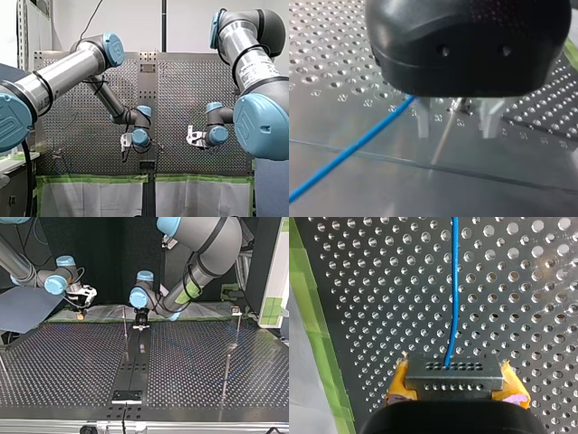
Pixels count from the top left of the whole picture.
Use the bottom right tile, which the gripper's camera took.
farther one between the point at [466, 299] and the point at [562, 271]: the point at [466, 299]
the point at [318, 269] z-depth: 329 mm
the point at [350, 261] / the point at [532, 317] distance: 201 mm
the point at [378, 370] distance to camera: 367 mm
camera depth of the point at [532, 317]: 251 mm
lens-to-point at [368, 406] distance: 403 mm
